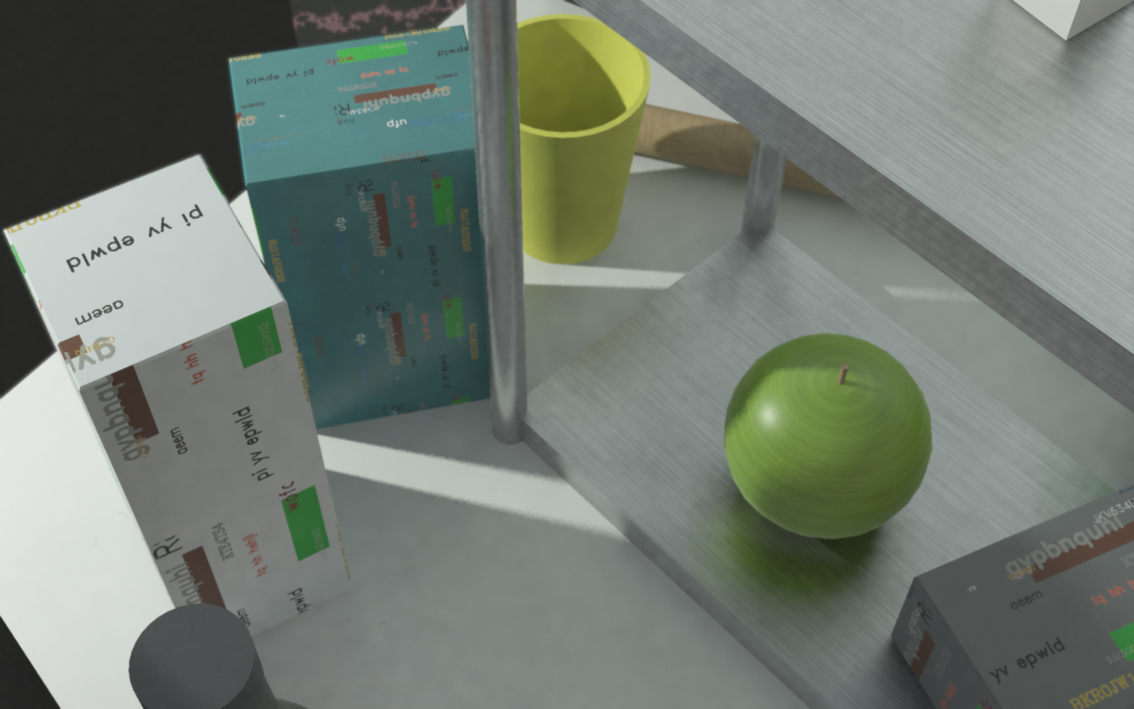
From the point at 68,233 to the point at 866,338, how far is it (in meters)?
0.35

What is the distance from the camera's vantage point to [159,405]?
49.0cm

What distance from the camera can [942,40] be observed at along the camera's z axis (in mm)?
418

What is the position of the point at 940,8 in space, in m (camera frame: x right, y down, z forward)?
(0.102, -0.094, 0.425)

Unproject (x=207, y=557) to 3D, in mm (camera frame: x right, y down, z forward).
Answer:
(-131, 74, 569)

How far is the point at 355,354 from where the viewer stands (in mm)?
649

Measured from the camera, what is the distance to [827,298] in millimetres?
710

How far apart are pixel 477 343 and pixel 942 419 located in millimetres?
203

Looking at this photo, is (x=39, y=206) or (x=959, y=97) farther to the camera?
(x=39, y=206)

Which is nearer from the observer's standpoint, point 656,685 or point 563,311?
point 656,685

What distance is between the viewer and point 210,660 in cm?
37.5

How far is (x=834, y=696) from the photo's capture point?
0.60 meters

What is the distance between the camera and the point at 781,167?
70.0 centimetres

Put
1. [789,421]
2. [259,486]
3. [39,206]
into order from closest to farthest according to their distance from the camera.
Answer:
[259,486], [789,421], [39,206]

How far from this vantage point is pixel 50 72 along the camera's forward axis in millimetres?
1046

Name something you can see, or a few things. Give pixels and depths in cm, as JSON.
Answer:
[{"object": "cup", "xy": [579, 166], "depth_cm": 67.5}]

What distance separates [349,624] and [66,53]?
1.887 ft

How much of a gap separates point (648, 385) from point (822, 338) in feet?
0.32
